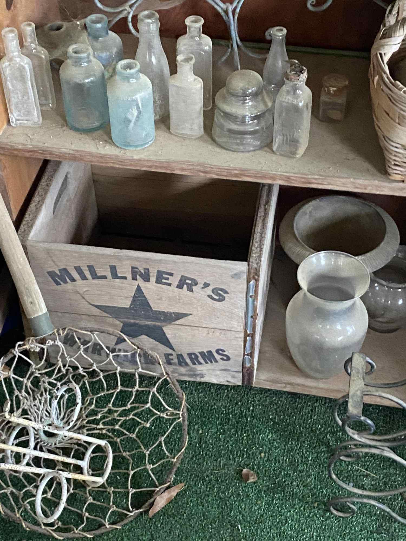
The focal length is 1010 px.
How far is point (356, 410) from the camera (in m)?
1.298
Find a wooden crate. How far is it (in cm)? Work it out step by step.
Location: (156, 263)
Opposite edges: (30, 206), (264, 310)
Size in pixels = √((264 − 30)² + (310 − 206)²) = 256 px
Actual size ≈ 40.9 cm
Distance from the camera = focal length × actual size ÷ size in pixels = 1010 × 40.9 ÷ 256 = 161.4 cm
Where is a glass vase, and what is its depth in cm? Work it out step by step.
Location: (327, 313)
Opposite edges: (316, 377), (337, 251)
Size in pixels = √((337 − 316)² + (377 − 251)²) = 128 px
Actual size ≈ 20.0 cm
Distance from the camera = focal length × actual size ÷ size in pixels = 1010 × 20.0 ÷ 128 = 157.8 cm
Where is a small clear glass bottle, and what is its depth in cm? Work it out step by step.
Location: (153, 61)
Opposite edges: (145, 12), (162, 116)
Size in pixels = √((162 − 145)² + (116 − 12)²) = 105 px
Actual size ≈ 16.1 cm
Distance from the camera = focal length × actual size ÷ size in pixels = 1010 × 16.1 ÷ 105 = 154.9 cm
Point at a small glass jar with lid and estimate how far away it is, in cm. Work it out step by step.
Location: (243, 113)
Opposite edges: (242, 151), (245, 69)
Size in pixels = √((245 − 242)² + (151 − 69)²) = 82 px
Actual size ≈ 12.0 cm
Distance from the camera = focal length × actual size ÷ size in pixels = 1010 × 12.0 ÷ 82 = 147.8 cm
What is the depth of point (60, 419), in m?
1.600
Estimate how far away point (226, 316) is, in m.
1.555
